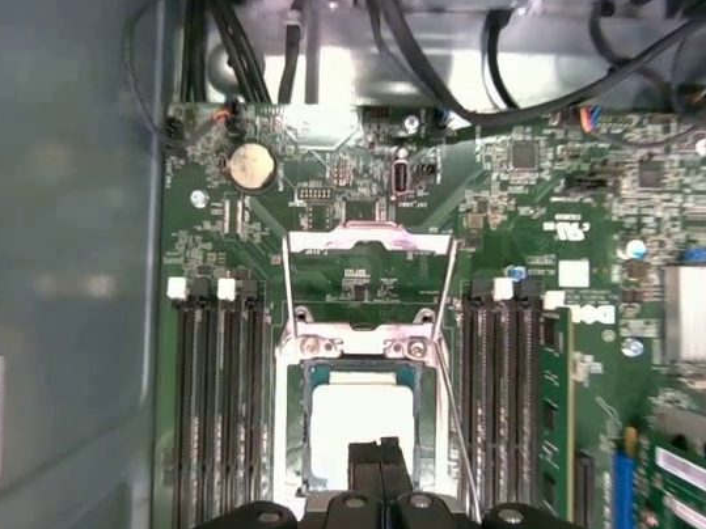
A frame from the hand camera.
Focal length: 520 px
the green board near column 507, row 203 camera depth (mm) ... 235
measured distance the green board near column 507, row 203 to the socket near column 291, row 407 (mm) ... 132
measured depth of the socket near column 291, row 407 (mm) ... 227
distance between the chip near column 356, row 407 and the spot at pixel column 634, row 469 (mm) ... 119
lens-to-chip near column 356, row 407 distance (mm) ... 221
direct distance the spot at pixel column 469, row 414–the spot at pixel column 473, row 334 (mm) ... 35
